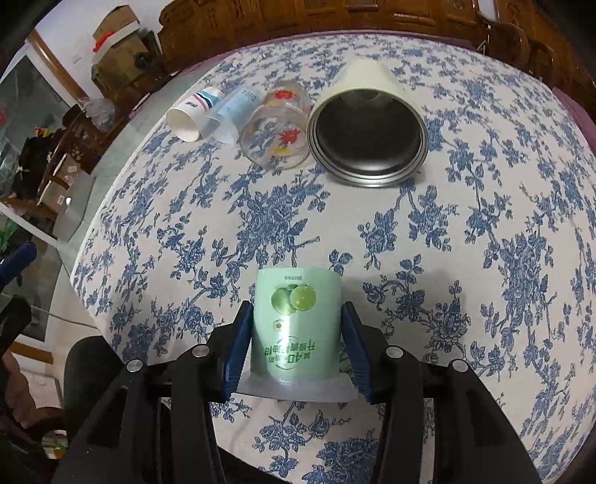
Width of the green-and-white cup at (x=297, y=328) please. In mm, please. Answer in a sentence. The estimated width of the green-and-white cup at (x=297, y=328) is 41 millimetres.
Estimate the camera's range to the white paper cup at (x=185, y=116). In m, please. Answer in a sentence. The camera is separated from the white paper cup at (x=185, y=116) by 0.269 metres.
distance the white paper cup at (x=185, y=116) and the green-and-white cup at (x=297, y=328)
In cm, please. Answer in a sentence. As the crow flies, the white paper cup at (x=185, y=116) to the green-and-white cup at (x=297, y=328) is 33.5 centimetres.
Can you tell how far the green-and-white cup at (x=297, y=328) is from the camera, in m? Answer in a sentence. Looking through the camera, the green-and-white cup at (x=297, y=328) is about 0.097 metres away.
